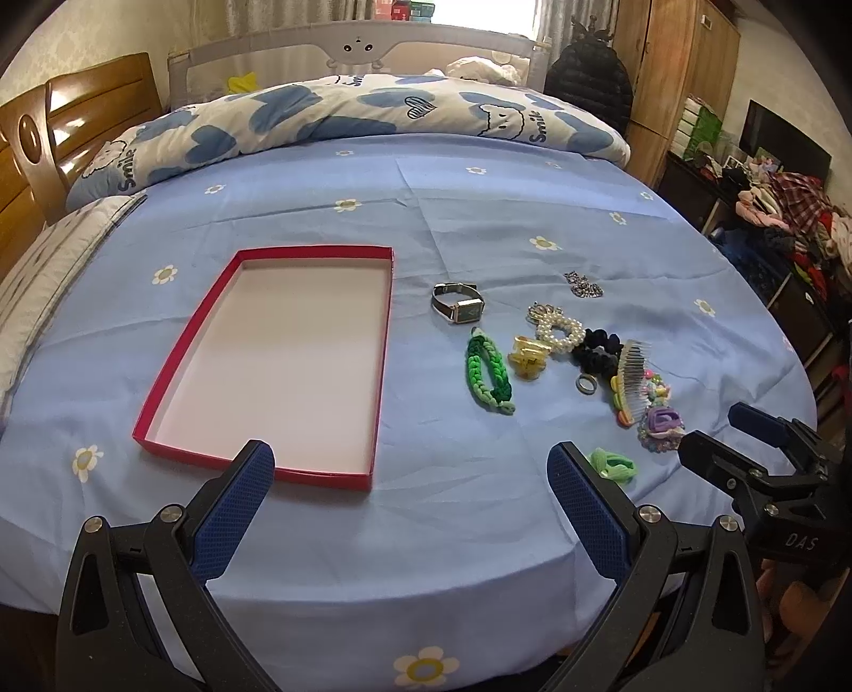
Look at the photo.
- The camera is staying still. Which way should the empty red box lid move so it's centred from side to side in the photo?
- Right.
- Given that the watch won't move, must the empty red box lid go left or right to reach it?
- Right.
- I need to know whether the watch is too wide for fingers that open to 1.1 inches. Is it? (Y/N)
- Y.
